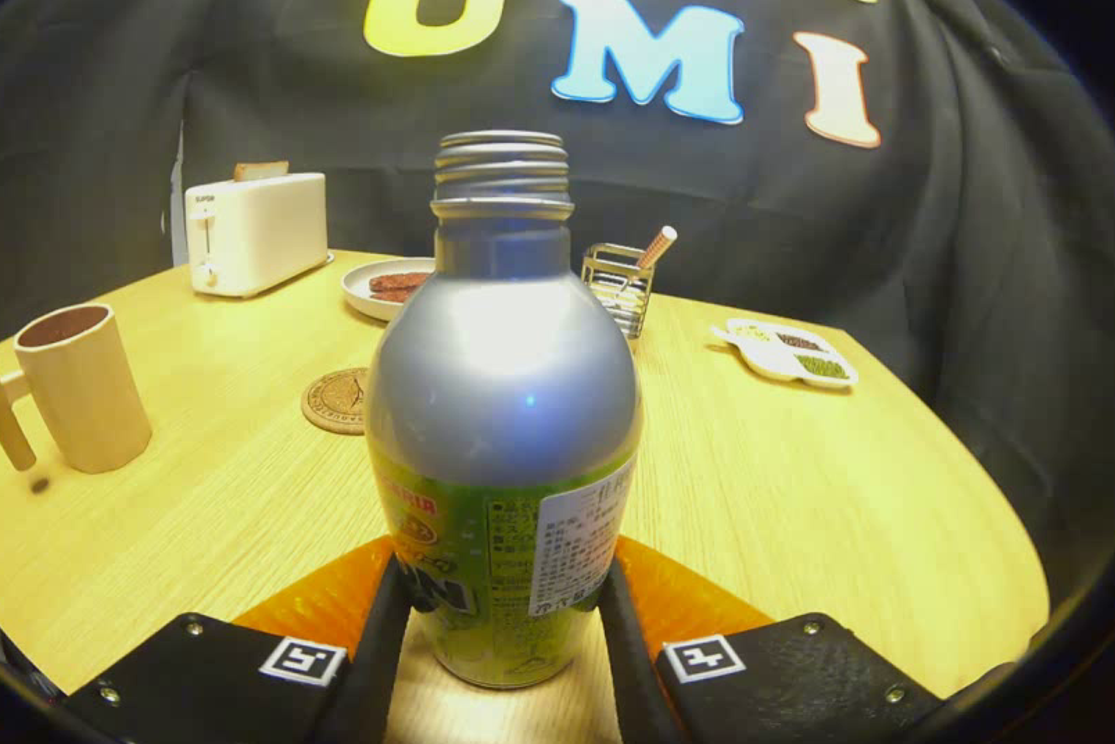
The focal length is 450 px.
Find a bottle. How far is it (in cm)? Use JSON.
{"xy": [504, 399], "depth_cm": 7.8}
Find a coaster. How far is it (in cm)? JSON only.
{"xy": [334, 401], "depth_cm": 32.0}
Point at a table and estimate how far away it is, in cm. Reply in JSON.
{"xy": [827, 493], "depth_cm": 24.1}
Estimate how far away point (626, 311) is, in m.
0.436
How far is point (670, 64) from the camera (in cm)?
55.2
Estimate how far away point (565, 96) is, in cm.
62.3
